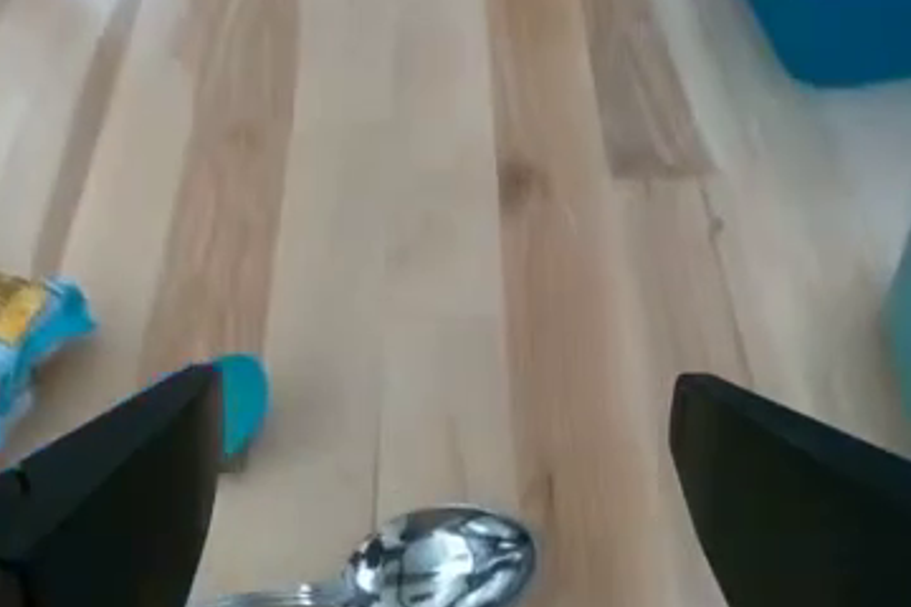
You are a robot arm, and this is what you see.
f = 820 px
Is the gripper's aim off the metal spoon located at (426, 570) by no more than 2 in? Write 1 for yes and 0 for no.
0

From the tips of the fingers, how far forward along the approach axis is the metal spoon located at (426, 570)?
8.5 cm

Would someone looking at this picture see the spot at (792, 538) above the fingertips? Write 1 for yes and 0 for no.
0

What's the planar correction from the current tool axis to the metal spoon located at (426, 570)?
0.3 cm right, 10.2 cm down

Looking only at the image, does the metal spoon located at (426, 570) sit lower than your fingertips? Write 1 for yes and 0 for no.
1

